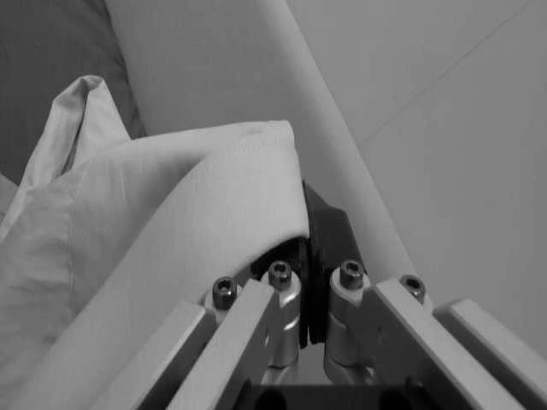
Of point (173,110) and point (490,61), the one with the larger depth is point (173,110).
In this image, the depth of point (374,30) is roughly 510 millimetres.
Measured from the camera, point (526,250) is 435 millimetres away.
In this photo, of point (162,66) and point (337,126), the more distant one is point (162,66).
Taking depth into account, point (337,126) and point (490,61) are 256 millimetres apart.
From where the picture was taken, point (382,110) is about 504 millimetres away.
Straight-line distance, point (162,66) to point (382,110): 502 millimetres.
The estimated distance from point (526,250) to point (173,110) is 698 millimetres.
